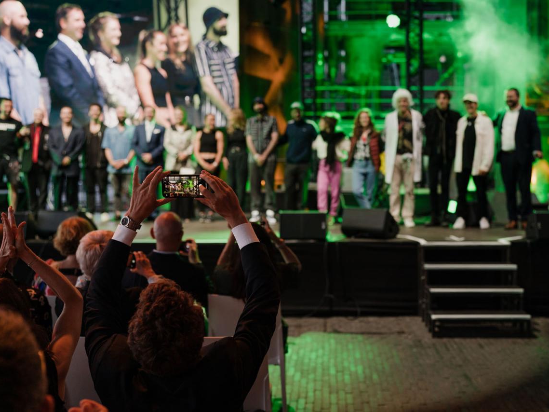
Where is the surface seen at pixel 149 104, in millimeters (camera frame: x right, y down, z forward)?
(-2056, -1657, 10551)

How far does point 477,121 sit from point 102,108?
6100mm

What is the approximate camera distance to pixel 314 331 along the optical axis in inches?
227

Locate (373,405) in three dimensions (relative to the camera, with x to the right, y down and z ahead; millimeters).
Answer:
(617, 1241, 4002)

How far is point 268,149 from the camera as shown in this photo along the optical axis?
8298 mm

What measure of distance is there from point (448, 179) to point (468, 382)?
3.70 meters

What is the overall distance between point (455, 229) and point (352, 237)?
1513mm

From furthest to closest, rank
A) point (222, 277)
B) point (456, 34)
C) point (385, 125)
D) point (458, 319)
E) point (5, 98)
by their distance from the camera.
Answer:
point (456, 34), point (5, 98), point (385, 125), point (458, 319), point (222, 277)

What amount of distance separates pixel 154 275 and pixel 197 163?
19.9 ft

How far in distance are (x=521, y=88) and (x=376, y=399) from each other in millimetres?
9260

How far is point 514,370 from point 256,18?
8104mm

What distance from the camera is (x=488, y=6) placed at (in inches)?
478

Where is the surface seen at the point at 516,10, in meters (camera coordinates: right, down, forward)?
(4.45, -3.58, 11.75)

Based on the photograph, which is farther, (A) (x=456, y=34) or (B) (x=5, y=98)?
(A) (x=456, y=34)

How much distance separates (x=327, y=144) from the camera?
820 cm

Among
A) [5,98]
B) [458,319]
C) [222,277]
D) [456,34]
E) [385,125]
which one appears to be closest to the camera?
[222,277]

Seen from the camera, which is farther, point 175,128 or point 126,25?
point 126,25

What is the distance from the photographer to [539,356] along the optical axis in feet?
16.3

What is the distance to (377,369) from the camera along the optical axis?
470 cm

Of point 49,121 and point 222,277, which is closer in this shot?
point 222,277

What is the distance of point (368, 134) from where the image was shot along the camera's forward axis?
7896 mm

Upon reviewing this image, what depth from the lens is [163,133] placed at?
858 centimetres

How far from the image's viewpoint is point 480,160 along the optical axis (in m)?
7.39
